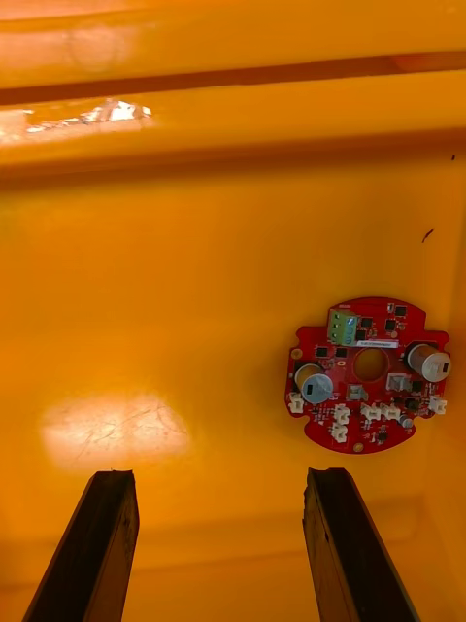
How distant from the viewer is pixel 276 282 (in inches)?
7.60

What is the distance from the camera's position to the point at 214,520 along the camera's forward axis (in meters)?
0.25

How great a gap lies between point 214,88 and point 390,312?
5.73 inches

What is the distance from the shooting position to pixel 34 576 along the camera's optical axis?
0.842 ft

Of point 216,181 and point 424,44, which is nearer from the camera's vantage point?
point 424,44

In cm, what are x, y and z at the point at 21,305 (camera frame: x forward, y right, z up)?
(18.9, -10.0, -0.2)

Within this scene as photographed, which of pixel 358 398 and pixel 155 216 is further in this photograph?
pixel 358 398

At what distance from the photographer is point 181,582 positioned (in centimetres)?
25.7

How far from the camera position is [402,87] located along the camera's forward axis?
10.6 cm

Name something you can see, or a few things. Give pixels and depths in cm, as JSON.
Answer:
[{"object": "board", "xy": [355, 394], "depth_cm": 20.5}]

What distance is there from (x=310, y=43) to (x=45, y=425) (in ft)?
0.72

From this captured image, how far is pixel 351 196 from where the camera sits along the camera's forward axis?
0.592ft

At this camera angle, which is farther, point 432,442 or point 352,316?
point 432,442

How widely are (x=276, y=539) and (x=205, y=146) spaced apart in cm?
25.9

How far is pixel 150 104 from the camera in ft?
0.34

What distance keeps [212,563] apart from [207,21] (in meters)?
0.30

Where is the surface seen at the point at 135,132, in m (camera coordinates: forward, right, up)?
(0.107, -0.025, 0.047)

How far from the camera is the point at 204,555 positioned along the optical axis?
0.26 metres
